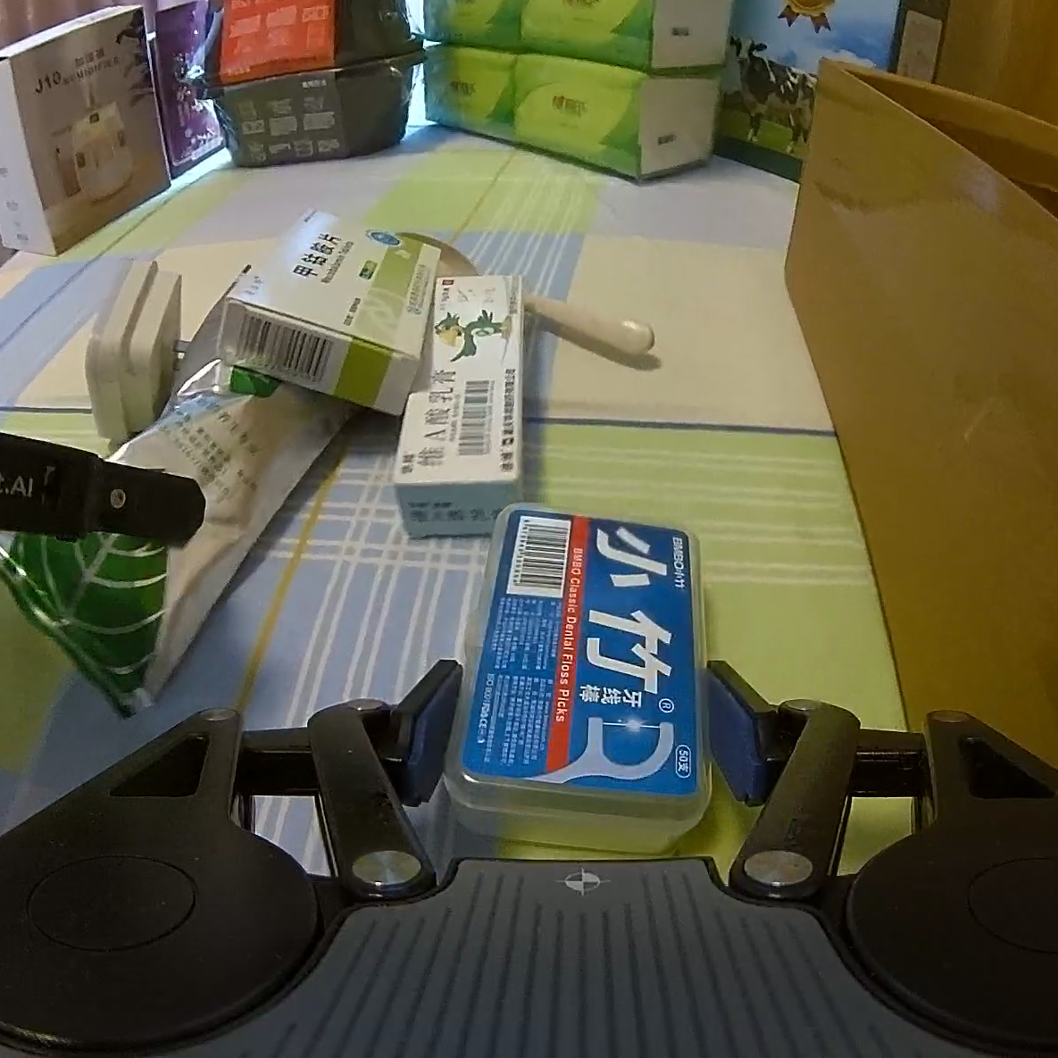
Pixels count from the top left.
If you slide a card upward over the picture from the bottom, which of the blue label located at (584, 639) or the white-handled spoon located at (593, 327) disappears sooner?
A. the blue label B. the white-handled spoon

A. the blue label

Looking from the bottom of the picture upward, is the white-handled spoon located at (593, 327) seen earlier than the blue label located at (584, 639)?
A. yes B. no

B. no

